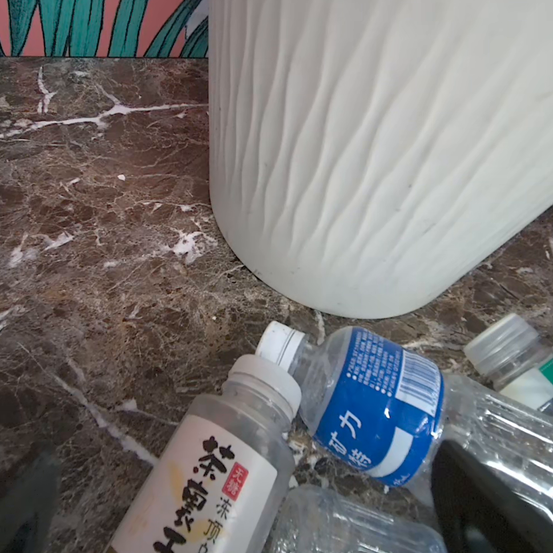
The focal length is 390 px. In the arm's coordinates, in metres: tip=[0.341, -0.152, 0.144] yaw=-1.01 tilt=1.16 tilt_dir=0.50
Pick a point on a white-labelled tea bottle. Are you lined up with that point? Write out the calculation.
White-labelled tea bottle: pixel (203, 517)
Where the gripper would land if it went straight down: (212, 507)
Offset right in the image ≈ -0.004 m
Offset up in the image ≈ -0.004 m
Image right, in the arm's axes = (cos(yaw), sin(yaw)) = (cos(-1.01), sin(-1.01)) = (0.532, -0.847)
Image up, in the arm's axes = (-sin(yaw), cos(yaw)) = (0.847, 0.532)
Move = offset right × image right + offset up × image up = -0.004 × (0.532, -0.847) + (-0.004) × (0.847, 0.532) = (-0.006, 0.001) m
Target = tip + move = (0.341, -0.152) + (-0.006, 0.001) = (0.335, -0.151) m
Length of the move = √((-0.006)² + 0.001²) = 0.006 m
Lined up (within 0.02 m)? 0.006 < 0.02, so yes
